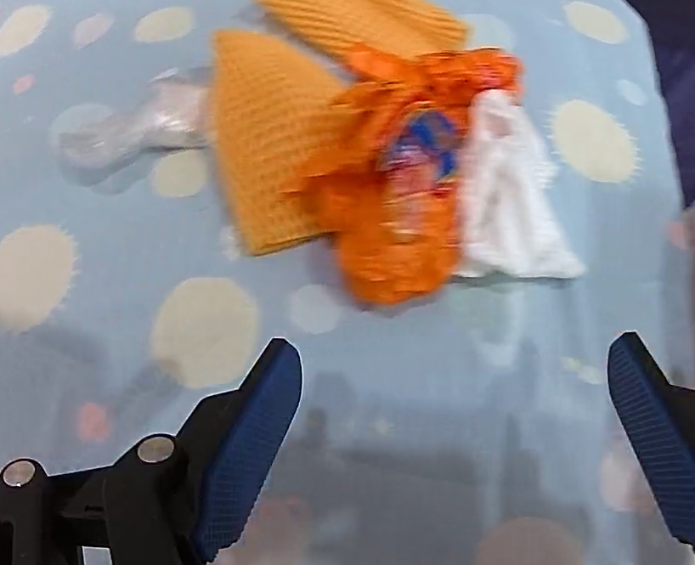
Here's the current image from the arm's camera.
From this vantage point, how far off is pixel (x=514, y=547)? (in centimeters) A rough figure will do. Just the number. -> 19
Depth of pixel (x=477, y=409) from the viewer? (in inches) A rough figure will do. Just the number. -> 9
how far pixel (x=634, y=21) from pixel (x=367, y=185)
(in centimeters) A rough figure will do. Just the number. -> 32
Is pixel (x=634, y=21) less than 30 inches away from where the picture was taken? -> Yes
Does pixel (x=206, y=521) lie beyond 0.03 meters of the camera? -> Yes
